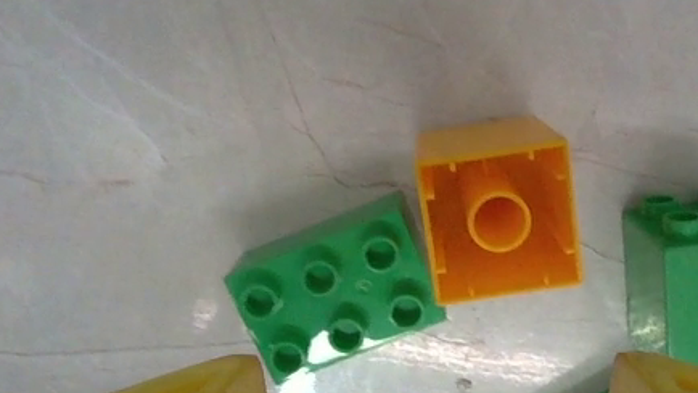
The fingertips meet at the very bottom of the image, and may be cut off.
Given the gripper's current pointing direction, how far ahead of the fingertips is the orange brick?
Answer:
Approximately 1.9 in.
You're looking through the wrist camera. How would you move to aim straight at the orange brick?
Answer:
Right 0.5 in and up 0.3 in.
